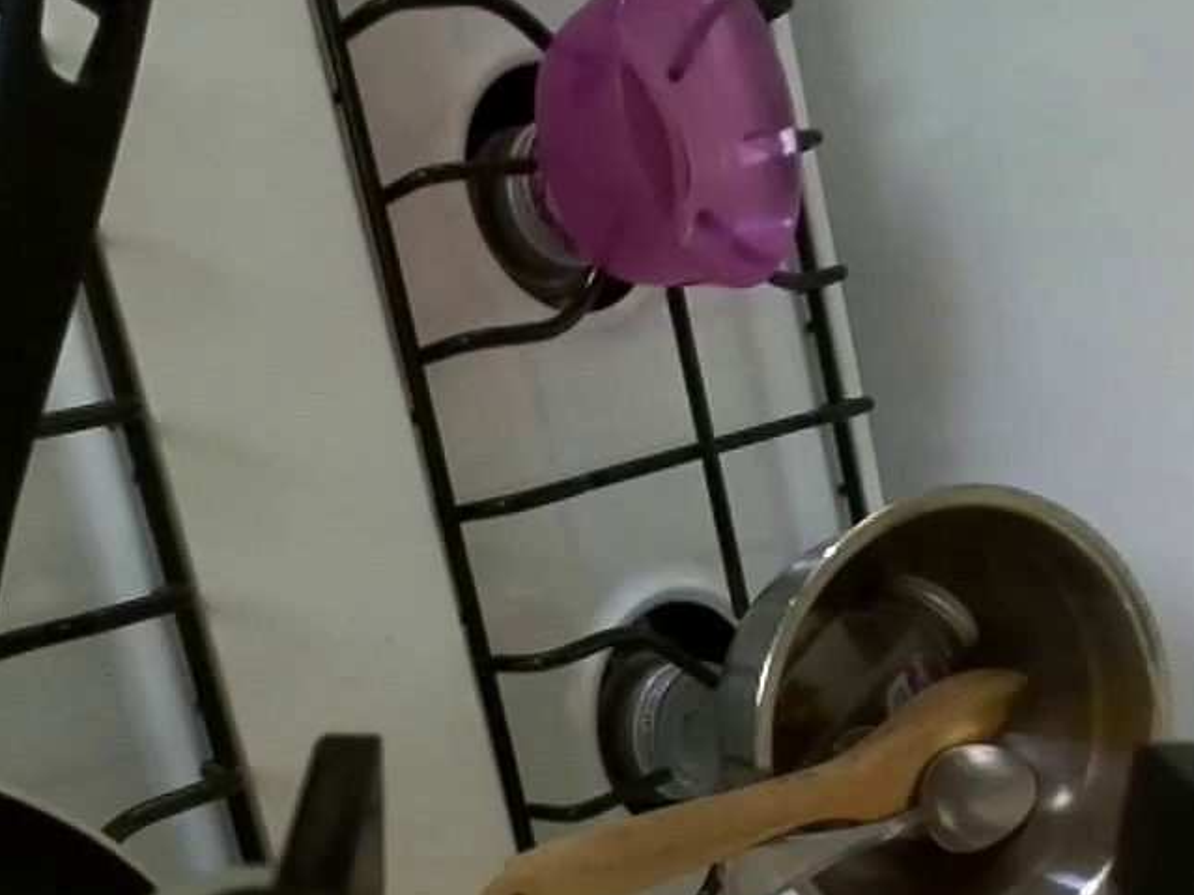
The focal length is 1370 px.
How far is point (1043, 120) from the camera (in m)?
0.593
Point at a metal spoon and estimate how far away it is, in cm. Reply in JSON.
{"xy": [978, 796], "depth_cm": 53.4}
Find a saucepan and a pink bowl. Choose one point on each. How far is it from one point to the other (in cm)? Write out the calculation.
Saucepan: at (1092, 662), depth ≈ 53.0 cm
Pink bowl: at (662, 146), depth ≈ 48.9 cm
Gap in the image plane ≈ 25.2 cm
Depth gap = 53.0 − 48.9 = 4.1 cm
Straight-line distance = √(gap in the image plane² + depth gap²) = √(25.2² + 4.1²) = 25.5 cm
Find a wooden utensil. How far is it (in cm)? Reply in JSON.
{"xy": [653, 851], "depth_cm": 39.3}
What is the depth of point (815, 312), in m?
0.638
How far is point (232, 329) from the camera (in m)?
0.453
